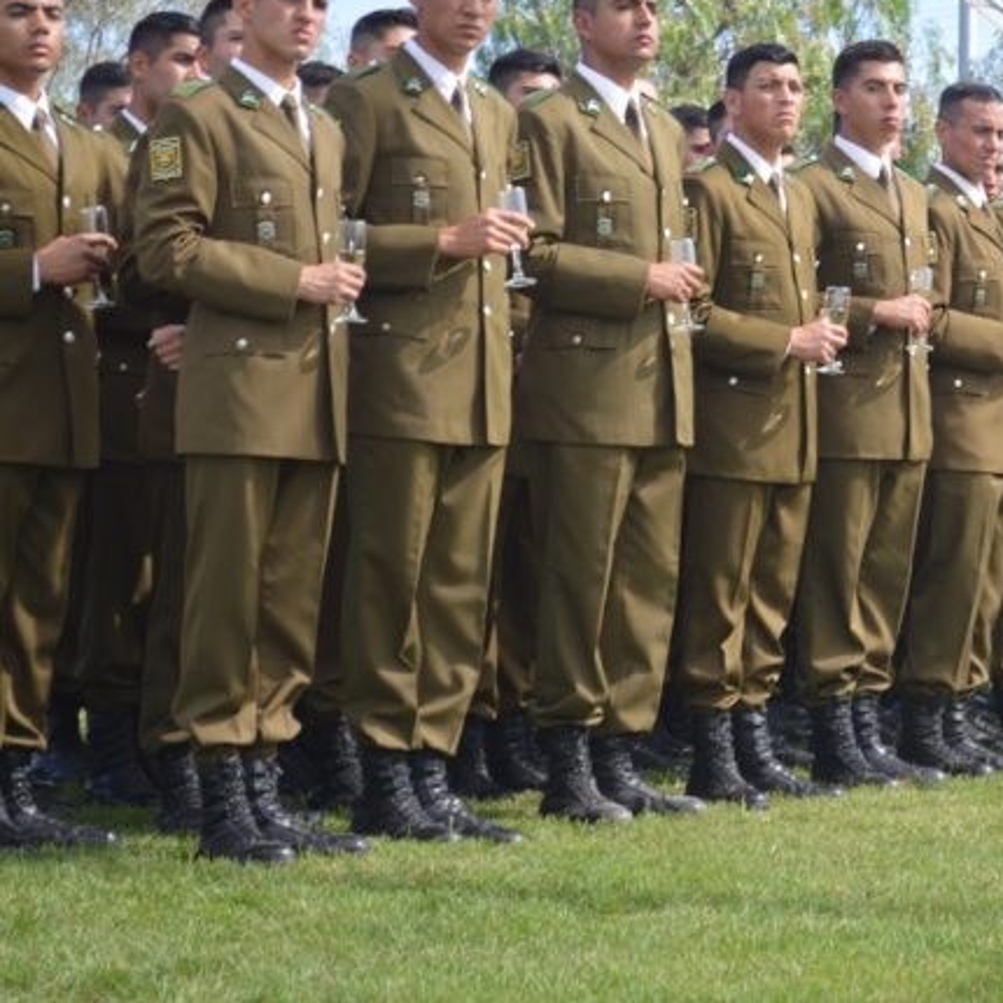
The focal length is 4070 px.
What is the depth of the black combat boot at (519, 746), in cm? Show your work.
Endpoints: (503, 713), (523, 791)
Real span ≈ 18.7 cm
Span in pixels = √((523 − 503)² + (791 − 713)²) = 81 px
Distance from the camera = focal length × real span / span in pixels = 4070 × 18.7 / 81 = 939.6 cm
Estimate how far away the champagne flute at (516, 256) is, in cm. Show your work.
Endpoints: (511, 184), (520, 290)
Real span ≈ 21.0 cm
Span in pixels = √((520 − 511)² + (290 − 184)²) = 106 px
Distance from the camera = focal length × real span / span in pixels = 4070 × 21.0 / 106 = 806.3 cm
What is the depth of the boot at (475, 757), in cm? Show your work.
Endpoints: (470, 716), (482, 800)
Real span ≈ 19.2 cm
Span in pixels = √((482 − 470)² + (800 − 716)²) = 85 px
Distance from the camera = focal length × real span / span in pixels = 4070 × 19.2 / 85 = 919.3 cm
